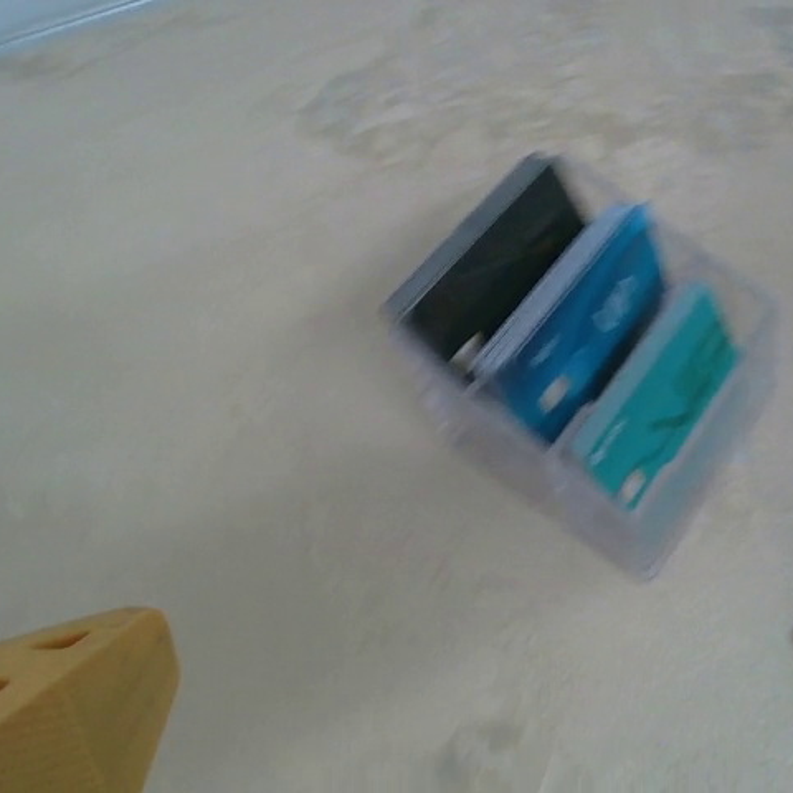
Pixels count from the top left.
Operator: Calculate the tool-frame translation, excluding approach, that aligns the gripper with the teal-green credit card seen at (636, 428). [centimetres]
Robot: right 5.2 centimetres; down 3.7 centimetres
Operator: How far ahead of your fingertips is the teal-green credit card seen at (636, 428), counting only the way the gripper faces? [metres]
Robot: 0.126 metres
